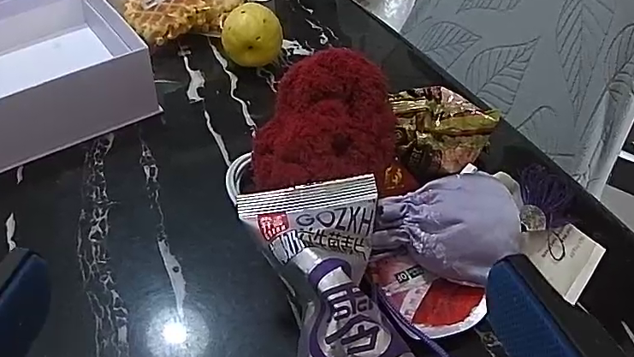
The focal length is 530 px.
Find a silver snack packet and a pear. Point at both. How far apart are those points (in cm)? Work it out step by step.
Silver snack packet: pixel (343, 327), depth ≈ 19.8 cm
Pear: pixel (253, 33), depth ≈ 43.4 cm
Gap across the image ≈ 15.2 cm
Depth gap = 43.4 - 19.8 = 23.6 cm
Total distance = √(gap across the image² + depth gap²) = √(15.2² + 23.6²) = 28.1 cm
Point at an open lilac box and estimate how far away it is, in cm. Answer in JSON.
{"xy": [9, 70], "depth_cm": 48.7}
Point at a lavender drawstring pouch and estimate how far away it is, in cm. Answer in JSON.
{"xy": [446, 224], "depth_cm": 24.4}
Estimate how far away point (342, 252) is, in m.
0.229
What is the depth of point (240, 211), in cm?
24.8
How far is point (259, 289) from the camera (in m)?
0.268
